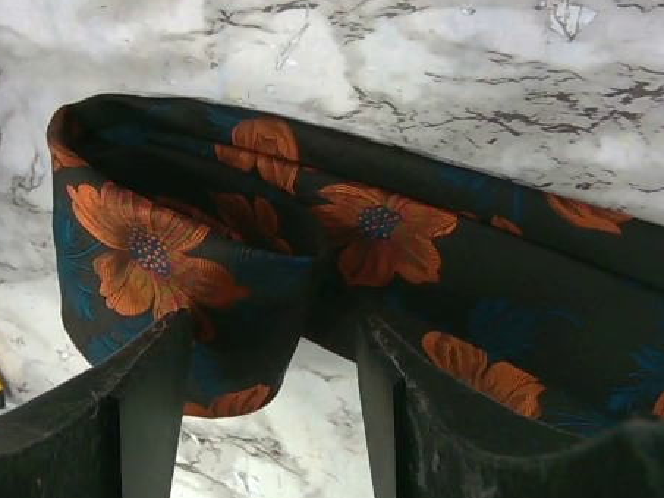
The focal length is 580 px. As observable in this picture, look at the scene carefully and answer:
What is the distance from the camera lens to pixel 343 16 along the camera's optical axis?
5.96 inches

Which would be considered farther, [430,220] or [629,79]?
[430,220]

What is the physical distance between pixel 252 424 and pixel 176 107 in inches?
4.94

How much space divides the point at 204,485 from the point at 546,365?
0.177 metres

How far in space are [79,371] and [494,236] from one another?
21.7 centimetres

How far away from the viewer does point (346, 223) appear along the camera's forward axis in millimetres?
162

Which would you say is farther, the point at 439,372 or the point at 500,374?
the point at 500,374

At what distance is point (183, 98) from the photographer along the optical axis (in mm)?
177

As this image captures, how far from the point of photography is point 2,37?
21.4cm

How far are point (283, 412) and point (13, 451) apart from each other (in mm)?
159

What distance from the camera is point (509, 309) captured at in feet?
0.478

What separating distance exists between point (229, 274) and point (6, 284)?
0.197m

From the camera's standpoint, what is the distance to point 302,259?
0.138 metres

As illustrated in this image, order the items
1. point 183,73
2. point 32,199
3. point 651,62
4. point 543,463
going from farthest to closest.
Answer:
point 32,199 → point 183,73 → point 651,62 → point 543,463

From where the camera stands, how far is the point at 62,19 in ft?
0.646

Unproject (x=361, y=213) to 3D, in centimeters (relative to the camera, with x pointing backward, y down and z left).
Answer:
(-15.9, -1.0, -0.8)

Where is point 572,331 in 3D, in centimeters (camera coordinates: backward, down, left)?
(-14.0, 2.0, -5.7)

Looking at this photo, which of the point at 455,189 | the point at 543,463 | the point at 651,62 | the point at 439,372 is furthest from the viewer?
the point at 455,189

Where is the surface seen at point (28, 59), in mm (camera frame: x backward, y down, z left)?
(-212, -73, 116)

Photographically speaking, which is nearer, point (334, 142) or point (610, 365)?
point (610, 365)

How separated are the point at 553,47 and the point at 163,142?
114 mm

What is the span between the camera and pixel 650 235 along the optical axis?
13.2 centimetres

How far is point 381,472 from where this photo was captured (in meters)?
0.108
